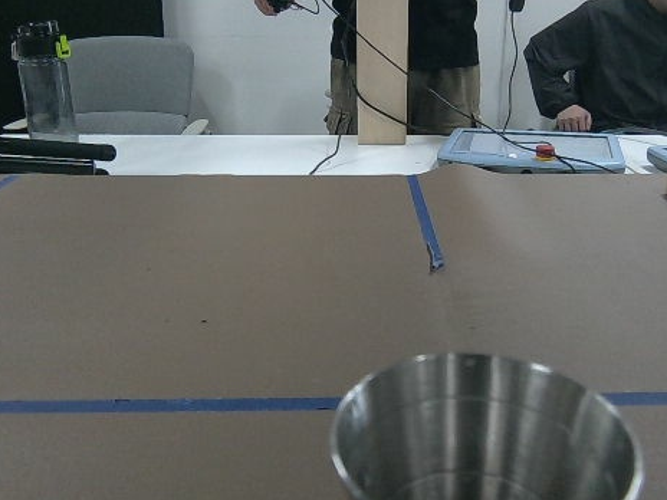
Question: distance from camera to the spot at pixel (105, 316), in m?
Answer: 0.404

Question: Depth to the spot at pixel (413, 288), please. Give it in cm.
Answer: 43.2

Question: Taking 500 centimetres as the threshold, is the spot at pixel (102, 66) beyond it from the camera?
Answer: No.

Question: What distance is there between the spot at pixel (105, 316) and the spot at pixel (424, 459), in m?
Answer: 0.290

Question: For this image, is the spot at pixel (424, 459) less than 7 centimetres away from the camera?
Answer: No.

